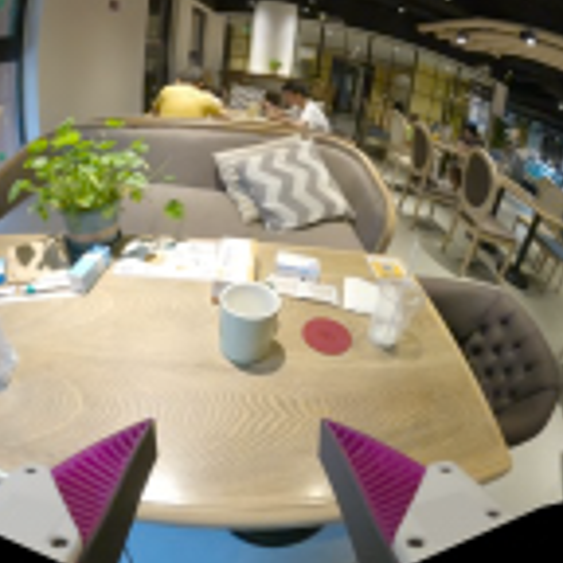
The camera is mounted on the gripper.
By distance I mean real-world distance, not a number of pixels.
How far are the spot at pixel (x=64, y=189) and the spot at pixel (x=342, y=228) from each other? Around 111 cm.
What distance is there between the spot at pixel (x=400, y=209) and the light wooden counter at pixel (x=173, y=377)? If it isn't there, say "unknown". My estimate is 336 cm.
